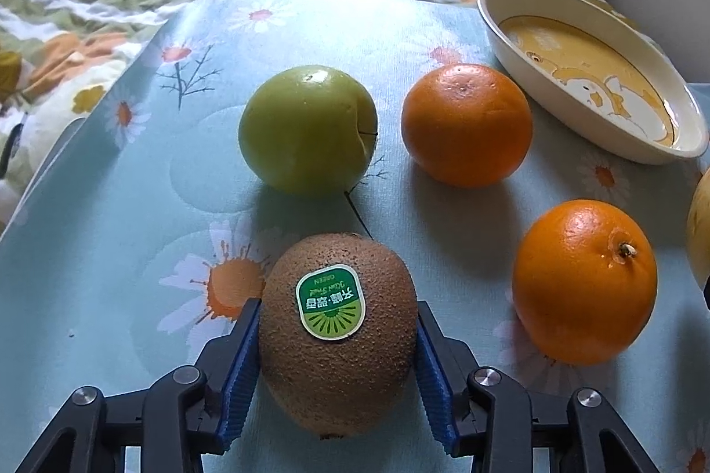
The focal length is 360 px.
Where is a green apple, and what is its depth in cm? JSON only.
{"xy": [306, 133], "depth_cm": 11.8}
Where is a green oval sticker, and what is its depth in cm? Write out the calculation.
Pixel: (329, 295)
Edges: (322, 268), (340, 339)
Span in pixels = √((340 - 322)² + (339 - 268)²) = 73 px
Real span ≈ 2.0 cm
Depth = focal length · real span / span in pixels = 360 · 2.0 / 73 = 9.9 cm
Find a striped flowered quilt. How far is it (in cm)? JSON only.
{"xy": [68, 18], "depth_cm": 58.8}
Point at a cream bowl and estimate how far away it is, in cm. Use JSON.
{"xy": [577, 86], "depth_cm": 19.3}
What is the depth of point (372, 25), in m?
0.230
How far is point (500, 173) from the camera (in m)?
0.133
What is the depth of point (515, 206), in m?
0.151
